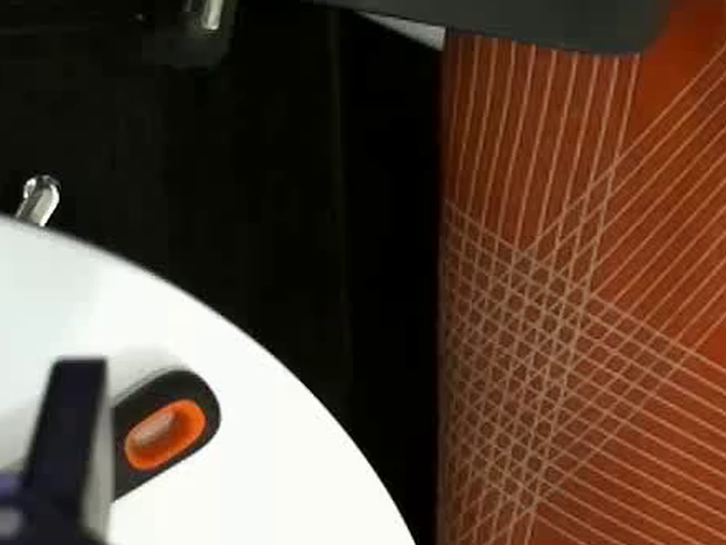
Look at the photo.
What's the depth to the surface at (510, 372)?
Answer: Close to 96.1 cm.
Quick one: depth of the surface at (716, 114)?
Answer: Its depth is about 89.0 cm.
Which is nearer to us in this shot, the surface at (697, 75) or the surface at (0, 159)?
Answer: Looks like the surface at (697, 75).
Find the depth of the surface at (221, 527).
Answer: 54.0 cm from the camera.
